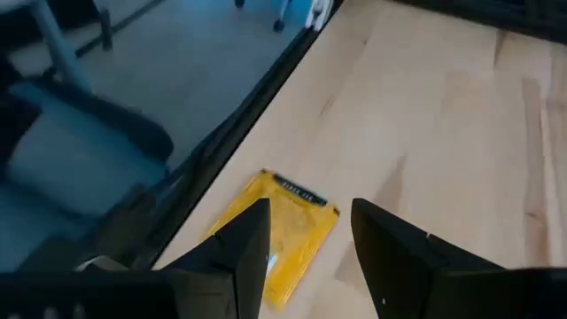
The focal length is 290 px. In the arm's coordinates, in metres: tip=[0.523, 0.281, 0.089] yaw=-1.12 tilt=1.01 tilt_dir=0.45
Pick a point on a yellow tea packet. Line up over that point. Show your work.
Yellow tea packet: pixel (283, 232)
Where the gripper would land: (306, 270)
Error right in the picture: about -0.014 m
Error up in the picture: about 0.022 m
Picture right, in the arm's axes = (cos(yaw), sin(yaw)) = (cos(-1.12), sin(-1.12)) = (0.436, -0.900)
Picture up, in the arm's axes = (-sin(yaw), cos(yaw)) = (0.900, 0.436)
Move = error right * picture right + error up * picture up = -0.014 * (0.436, -0.900) + 0.022 * (0.900, 0.436) = (0.014, 0.022) m
New position = tip + move = (0.523, 0.281) + (0.014, 0.022) = (0.537, 0.303) m
Distance to move = sqrt(0.014^2 + 0.022^2) = 0.026 m
Lined up to begin with (within 0.02 m)? 0.026 >= 0.02, so no
